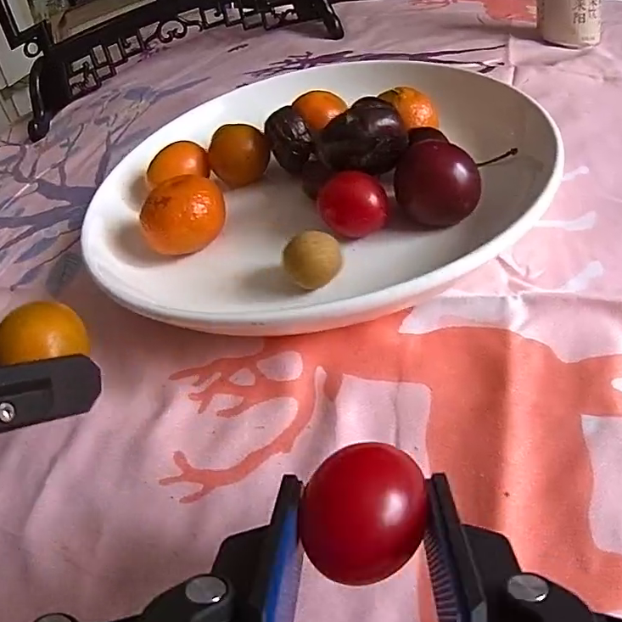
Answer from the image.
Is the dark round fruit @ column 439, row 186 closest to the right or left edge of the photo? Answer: right
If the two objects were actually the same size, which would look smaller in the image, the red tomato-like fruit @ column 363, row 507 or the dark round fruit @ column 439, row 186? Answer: the dark round fruit
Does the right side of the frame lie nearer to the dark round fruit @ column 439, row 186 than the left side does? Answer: yes
